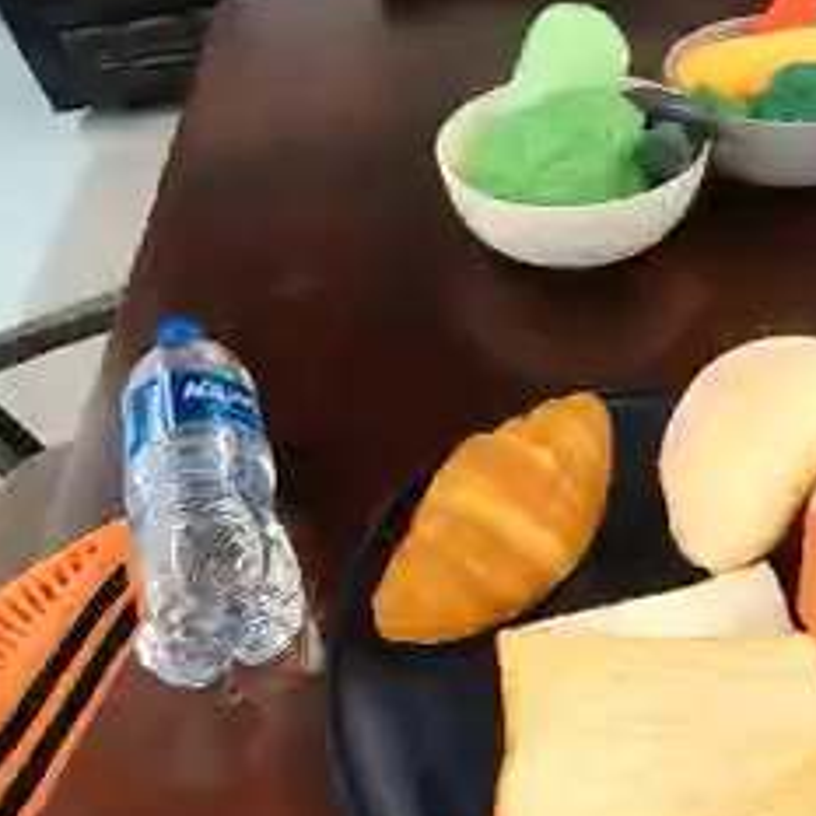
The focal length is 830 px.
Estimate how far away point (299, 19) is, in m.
0.880
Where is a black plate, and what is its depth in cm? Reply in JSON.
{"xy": [411, 705], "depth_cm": 31.0}
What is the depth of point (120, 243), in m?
1.941
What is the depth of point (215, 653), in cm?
31.7
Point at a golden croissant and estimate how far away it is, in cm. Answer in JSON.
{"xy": [502, 527], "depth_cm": 32.7}
